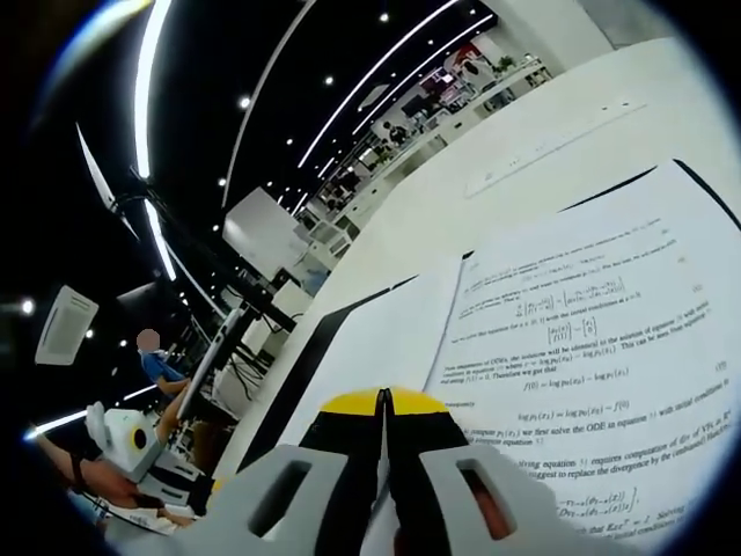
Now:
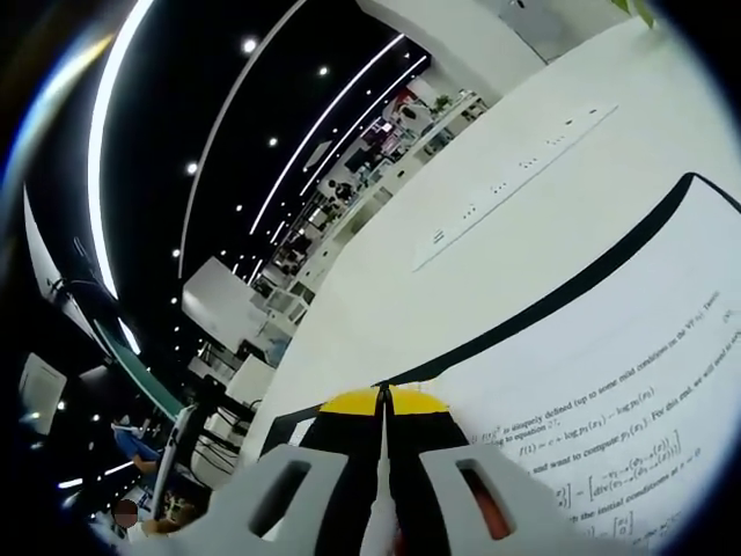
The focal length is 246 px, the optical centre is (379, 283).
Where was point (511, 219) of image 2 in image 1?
[543, 169]
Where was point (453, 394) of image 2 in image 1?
[487, 262]
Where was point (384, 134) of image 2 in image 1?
[444, 85]
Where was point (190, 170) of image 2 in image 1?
[242, 105]
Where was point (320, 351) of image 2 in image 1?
[374, 260]
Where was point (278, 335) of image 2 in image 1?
[317, 266]
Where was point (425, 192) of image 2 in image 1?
[481, 144]
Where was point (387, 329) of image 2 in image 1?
[439, 237]
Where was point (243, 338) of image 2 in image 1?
[281, 267]
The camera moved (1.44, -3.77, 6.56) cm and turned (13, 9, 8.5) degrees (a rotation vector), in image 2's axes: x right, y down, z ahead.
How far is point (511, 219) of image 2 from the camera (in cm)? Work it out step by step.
Same point in image 1: (543, 169)
Lens distortion: too large to triangulate
Depth ≈ 16.5 cm
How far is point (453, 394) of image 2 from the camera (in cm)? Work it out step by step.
Same point in image 1: (487, 262)
Lens distortion: too large to triangulate
Depth ≈ 10.1 cm
